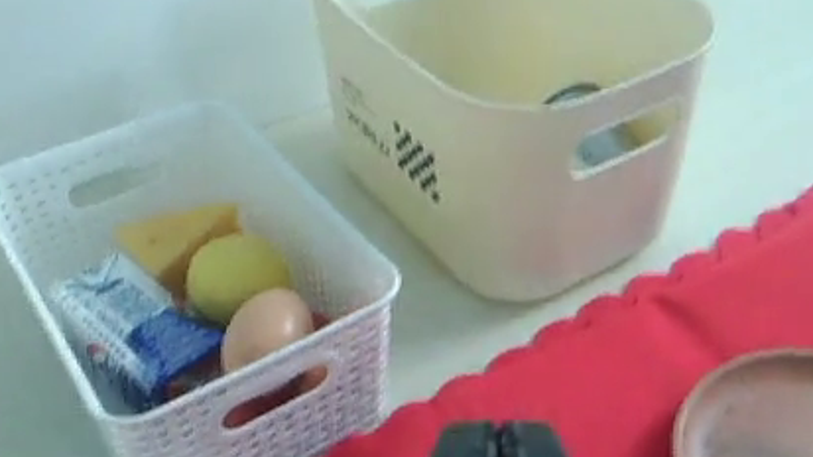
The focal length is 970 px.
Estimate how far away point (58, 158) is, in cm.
54.3
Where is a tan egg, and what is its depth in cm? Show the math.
Location: (272, 318)
Edges: (224, 342), (306, 304)
Span in the image = sqrt((306 - 224)^2 + (342 - 304)^2) = 90 px
Actual span ≈ 4.3 cm
Distance from the camera = focal length * actual span / span in the image = 970 * 4.3 / 90 = 46.3 cm
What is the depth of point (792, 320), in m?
0.563
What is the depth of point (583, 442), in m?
0.493
